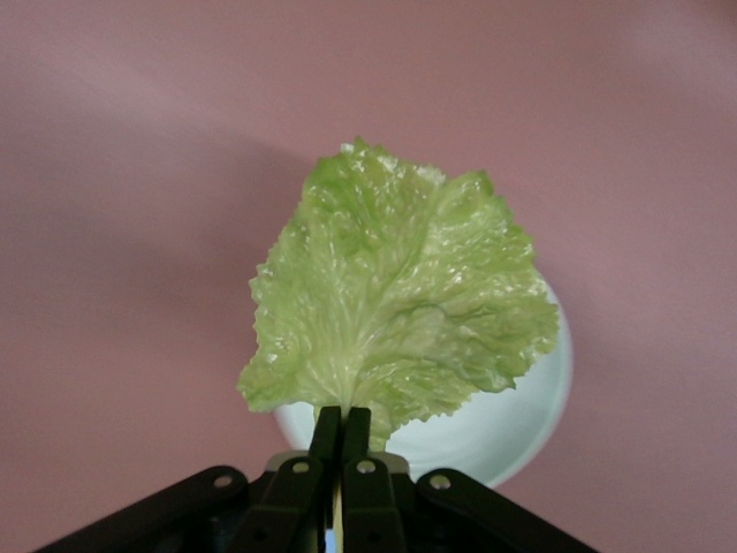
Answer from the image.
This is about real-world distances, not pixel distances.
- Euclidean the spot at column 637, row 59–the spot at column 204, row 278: 13 inches.
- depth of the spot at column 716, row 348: 13 inches.
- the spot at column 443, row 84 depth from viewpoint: 12 inches.
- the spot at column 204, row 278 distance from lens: 12 inches.
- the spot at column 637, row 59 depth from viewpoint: 12 inches.
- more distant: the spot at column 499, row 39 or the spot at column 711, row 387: The spot at column 711, row 387.
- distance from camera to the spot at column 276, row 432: 13 inches.
